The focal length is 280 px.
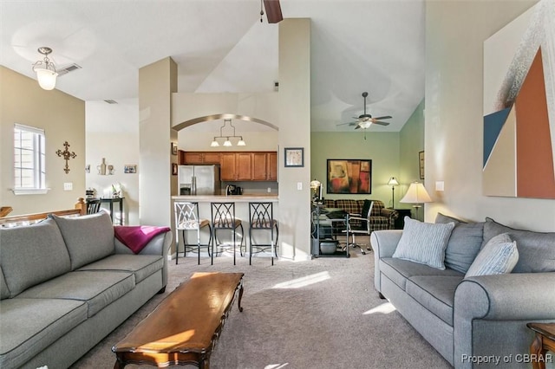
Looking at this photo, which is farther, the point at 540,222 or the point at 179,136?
the point at 179,136

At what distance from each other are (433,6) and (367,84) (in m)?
2.67

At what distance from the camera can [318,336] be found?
2.33m

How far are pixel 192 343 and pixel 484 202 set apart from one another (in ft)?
9.89

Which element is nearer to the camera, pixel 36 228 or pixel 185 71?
pixel 36 228

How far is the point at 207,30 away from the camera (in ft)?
15.1

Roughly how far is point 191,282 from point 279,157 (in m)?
2.81

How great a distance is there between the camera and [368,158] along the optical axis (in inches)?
339

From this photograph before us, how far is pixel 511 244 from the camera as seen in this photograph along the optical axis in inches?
75.1

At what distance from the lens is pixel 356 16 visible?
16.1 ft

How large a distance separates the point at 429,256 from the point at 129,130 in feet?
26.2

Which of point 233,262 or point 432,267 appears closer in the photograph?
point 432,267

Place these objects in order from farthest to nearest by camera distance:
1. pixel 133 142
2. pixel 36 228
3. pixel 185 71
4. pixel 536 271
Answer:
pixel 133 142 → pixel 185 71 → pixel 36 228 → pixel 536 271

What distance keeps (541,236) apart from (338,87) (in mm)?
5448

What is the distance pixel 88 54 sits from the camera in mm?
4258

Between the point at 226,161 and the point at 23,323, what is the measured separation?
6.66 m

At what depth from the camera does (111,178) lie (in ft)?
26.6

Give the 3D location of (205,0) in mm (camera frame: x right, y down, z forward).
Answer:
(-1005, -2559, 3943)

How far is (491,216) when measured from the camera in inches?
111

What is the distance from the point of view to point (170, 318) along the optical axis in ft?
5.89

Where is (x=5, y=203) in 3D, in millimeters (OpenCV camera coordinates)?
(-3926, 269, 4102)

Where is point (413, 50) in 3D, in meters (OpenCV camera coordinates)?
(2.63, -2.60, 5.51)

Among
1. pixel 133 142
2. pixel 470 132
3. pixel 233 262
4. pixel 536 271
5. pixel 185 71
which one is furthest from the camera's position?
pixel 133 142
